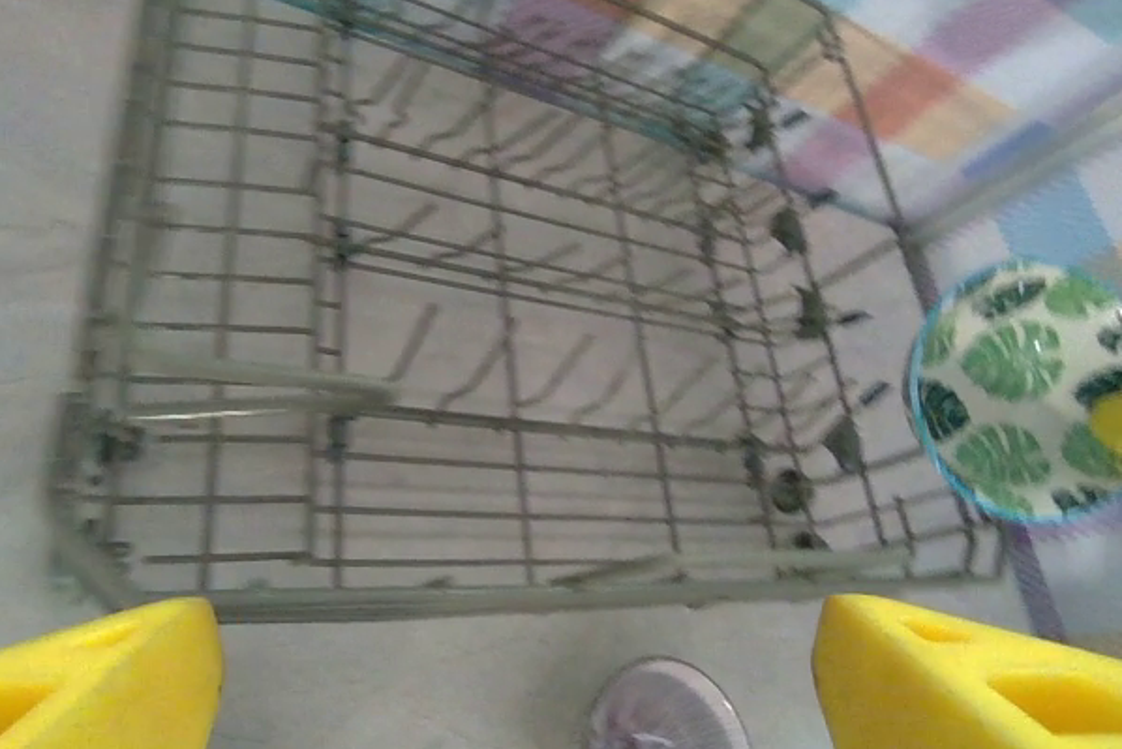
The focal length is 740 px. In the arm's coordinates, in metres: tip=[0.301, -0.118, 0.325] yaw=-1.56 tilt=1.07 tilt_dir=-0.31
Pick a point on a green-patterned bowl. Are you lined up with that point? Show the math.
Green-patterned bowl: at (1015, 359)
Where the gripper would land, going straight down: (166, 745)
Gap right in the picture ≈ 0.329 m
Gap up in the picture ≈ 0.167 m
Picture right, in the arm's axes = (cos(yaw), sin(yaw)) = (cos(-1.56), sin(-1.56)) = (0.011, -1.000)
Picture up, in the arm's axes = (-sin(yaw), cos(yaw)) = (1.000, 0.011)
Move = gap right * picture right + gap up * picture up = 0.329 * (0.011, -1.000) + 0.167 * (1.000, 0.011) = (0.171, -0.327) m
New position = tip + move = (0.301, -0.118) + (0.171, -0.327) = (0.472, -0.445) m
Length of the move = sqrt(0.171^2 + (-0.327)^2) = 0.369 m
Lined up (within 0.02 m)? 0.369 >= 0.02, so no
